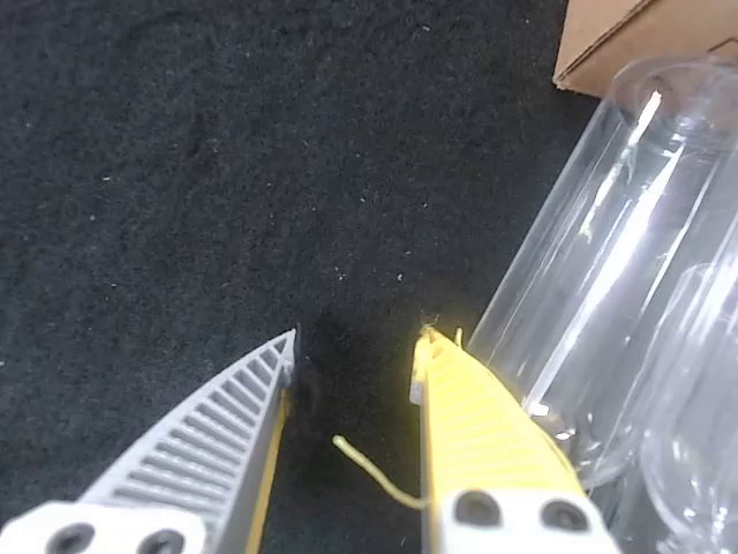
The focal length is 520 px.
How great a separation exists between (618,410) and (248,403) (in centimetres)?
10.9

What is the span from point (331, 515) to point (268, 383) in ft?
0.213

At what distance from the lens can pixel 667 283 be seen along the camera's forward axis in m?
0.154

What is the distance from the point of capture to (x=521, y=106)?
0.161 m

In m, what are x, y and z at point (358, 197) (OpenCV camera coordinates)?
(0.000, -0.021, 0.155)

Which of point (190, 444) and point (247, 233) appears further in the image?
point (247, 233)

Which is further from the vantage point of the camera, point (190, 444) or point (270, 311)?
point (270, 311)

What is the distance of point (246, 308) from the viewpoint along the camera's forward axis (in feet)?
0.495

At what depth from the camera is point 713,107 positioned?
152 millimetres

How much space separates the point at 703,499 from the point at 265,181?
0.503 ft

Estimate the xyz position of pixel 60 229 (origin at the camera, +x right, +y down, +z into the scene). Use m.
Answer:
(-0.083, -0.011, 0.146)

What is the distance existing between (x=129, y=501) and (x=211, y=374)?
72mm

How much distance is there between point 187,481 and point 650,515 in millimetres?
131

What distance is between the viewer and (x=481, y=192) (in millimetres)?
158

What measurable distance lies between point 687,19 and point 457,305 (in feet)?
0.296

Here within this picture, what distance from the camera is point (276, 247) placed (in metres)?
0.152

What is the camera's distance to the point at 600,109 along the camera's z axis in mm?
161

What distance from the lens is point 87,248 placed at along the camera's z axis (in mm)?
147

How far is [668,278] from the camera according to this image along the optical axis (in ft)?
0.506

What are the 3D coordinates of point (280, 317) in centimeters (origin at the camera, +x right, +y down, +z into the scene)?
(-2.2, 1.4, 15.2)
